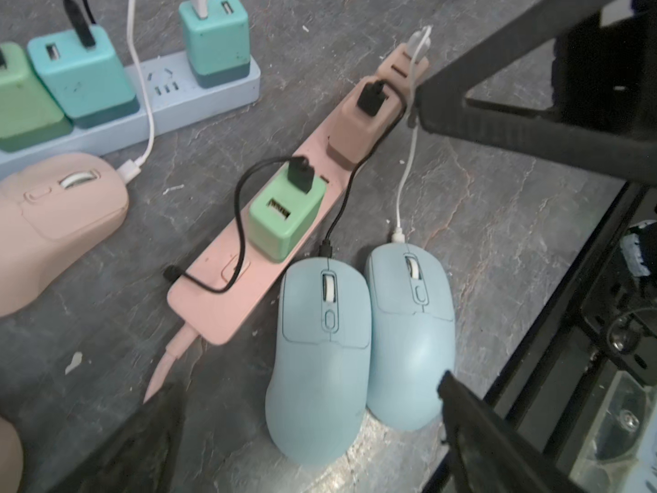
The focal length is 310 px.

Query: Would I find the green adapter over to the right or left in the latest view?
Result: Left
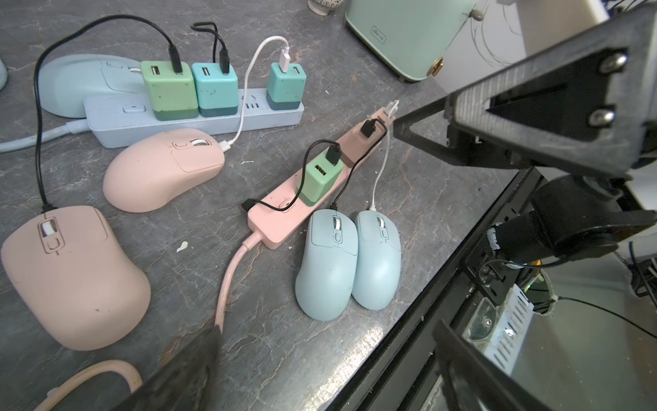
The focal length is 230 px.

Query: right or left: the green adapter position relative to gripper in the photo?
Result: Left
